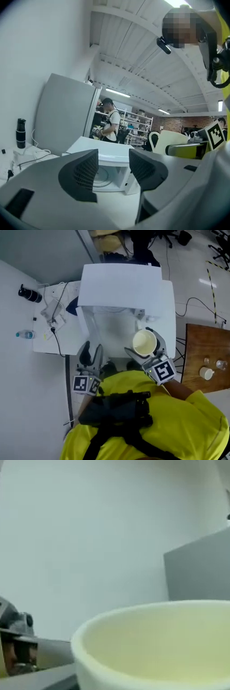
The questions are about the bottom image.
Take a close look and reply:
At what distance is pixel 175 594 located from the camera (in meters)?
0.89

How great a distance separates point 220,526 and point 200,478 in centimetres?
63.8

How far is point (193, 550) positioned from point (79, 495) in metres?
0.79

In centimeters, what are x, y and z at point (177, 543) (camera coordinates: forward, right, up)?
(116.0, 45.0, 24.3)

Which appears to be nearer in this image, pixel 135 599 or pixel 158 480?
pixel 135 599

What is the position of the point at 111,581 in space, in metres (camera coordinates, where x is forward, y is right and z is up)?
(0.994, -0.019, -0.037)

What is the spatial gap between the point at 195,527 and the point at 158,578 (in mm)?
600

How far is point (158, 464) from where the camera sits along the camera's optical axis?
4.222 feet

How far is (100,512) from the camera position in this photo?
1.07 m

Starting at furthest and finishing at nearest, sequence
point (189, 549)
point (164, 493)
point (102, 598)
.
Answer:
point (164, 493) > point (102, 598) > point (189, 549)

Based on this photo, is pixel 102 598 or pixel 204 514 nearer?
pixel 102 598

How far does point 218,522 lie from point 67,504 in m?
1.18

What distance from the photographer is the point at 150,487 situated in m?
1.21

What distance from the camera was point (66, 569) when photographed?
954mm

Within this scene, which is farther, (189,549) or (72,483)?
(72,483)

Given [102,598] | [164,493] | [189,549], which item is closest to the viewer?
[189,549]

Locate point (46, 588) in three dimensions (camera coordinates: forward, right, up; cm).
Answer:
(91.0, -36.2, -6.8)

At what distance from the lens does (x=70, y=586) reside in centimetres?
93.9

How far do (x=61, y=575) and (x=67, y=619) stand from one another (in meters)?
0.24

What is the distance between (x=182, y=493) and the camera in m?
1.29

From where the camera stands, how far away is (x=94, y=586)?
0.97 meters

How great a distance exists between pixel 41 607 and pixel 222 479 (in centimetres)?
173.1

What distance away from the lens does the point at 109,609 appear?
955 millimetres
